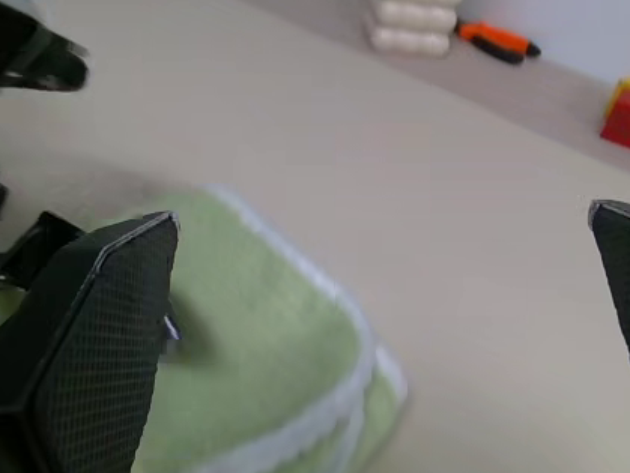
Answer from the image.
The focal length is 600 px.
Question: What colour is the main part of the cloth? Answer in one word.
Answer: Green

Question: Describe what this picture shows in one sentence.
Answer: A blurry close view shows dark gripper fingers near a green cloth with a white edge on a pale surface, with an orange and black item, a white ridged object and a red and yellow object in the background.

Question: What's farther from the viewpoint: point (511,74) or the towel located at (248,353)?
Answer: The more distant is point (511,74).

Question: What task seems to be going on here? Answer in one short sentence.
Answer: The gripper seems to be handling or folding a cloth, though the photo doesn't make the exact task certain.

